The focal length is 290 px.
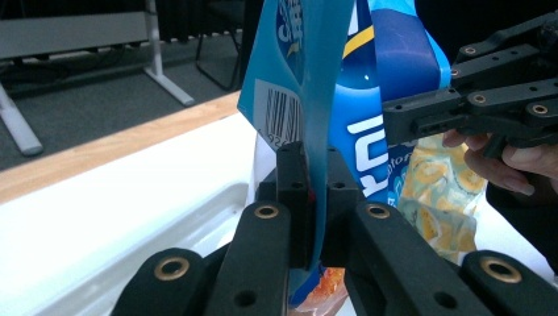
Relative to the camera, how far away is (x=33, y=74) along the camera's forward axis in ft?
5.16

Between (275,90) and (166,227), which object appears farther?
(166,227)

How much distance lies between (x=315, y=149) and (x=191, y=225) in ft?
0.86

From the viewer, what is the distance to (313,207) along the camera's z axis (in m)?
0.08

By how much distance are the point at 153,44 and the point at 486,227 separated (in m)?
1.78

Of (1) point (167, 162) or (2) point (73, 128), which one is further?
(2) point (73, 128)

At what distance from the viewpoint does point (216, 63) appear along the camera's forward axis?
209.4cm

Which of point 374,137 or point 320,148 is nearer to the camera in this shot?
point 320,148

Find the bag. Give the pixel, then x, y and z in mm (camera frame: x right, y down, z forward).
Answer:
[367, 79], at (36, -32, 115)

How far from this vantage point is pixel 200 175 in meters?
0.39

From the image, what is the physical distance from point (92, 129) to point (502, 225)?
5.087ft

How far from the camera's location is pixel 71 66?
1.72 m

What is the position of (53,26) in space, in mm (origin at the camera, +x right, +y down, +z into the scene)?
(-1064, -619, 1335)

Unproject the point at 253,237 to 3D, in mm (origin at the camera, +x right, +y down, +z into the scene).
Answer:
(-6, 18, 64)

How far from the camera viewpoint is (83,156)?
0.41 metres

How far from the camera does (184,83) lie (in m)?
1.80

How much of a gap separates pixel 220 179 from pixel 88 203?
155 millimetres

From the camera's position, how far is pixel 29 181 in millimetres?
356
